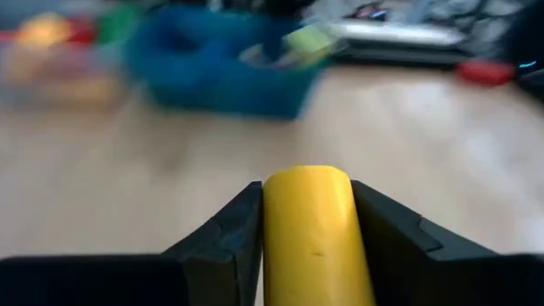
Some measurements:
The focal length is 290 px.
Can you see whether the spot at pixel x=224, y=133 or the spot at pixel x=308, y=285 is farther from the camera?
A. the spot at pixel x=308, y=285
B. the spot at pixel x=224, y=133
B. the spot at pixel x=224, y=133
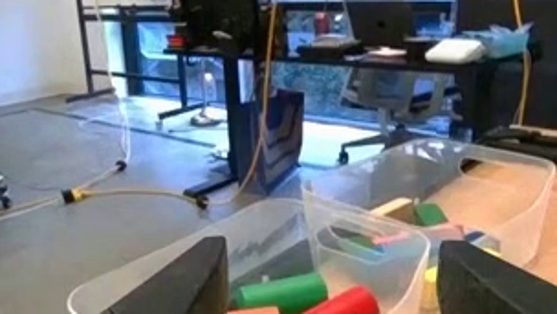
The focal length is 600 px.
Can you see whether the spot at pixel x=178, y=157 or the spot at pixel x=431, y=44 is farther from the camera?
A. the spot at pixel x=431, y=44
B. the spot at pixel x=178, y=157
B. the spot at pixel x=178, y=157
